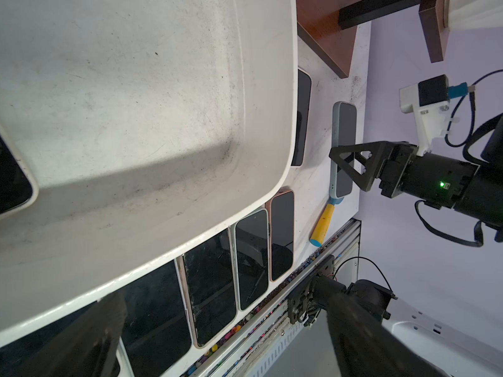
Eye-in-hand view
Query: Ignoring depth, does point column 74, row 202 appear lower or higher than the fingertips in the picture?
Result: Higher.
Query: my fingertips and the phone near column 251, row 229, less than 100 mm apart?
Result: No.
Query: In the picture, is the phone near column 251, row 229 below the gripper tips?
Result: No.
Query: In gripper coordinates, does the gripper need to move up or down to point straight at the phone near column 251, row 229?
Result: Down.
